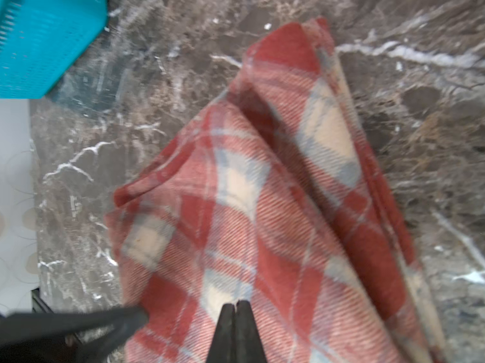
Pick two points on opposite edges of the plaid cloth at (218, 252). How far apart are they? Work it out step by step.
Real span ≈ 22.5 cm
Endpoints: (121, 284), (392, 196)
Span in pixels = √((392 - 121)² + (284 - 196)²) = 285 px
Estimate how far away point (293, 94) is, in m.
0.124
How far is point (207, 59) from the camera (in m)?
0.198
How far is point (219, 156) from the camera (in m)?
0.149
